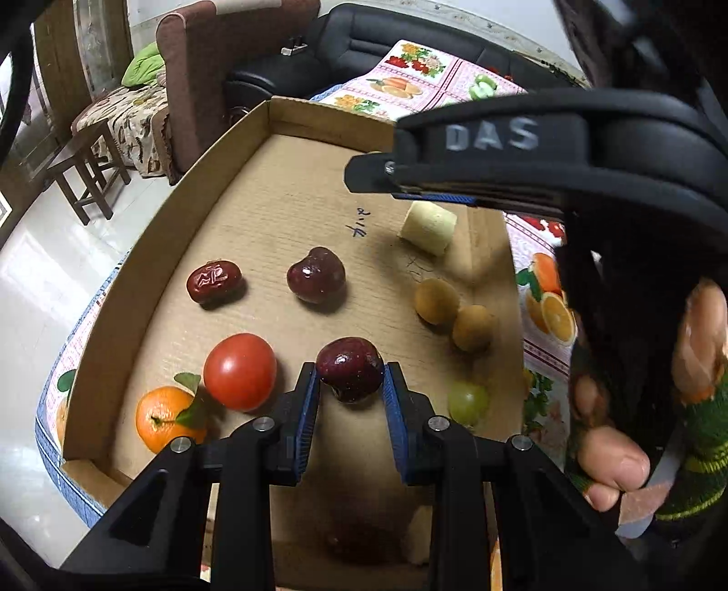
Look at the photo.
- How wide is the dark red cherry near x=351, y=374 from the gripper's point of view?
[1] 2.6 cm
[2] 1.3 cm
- 1
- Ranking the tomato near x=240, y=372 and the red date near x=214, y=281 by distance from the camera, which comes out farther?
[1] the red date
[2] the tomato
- 1
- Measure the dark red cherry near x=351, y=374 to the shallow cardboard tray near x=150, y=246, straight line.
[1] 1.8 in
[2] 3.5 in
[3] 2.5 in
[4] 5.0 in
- 4
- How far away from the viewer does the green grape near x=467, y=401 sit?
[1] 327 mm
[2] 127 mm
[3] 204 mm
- 2
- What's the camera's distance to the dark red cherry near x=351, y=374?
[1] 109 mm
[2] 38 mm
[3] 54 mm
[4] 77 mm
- 1
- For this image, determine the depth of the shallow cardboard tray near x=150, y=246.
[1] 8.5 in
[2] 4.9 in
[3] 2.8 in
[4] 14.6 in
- 2
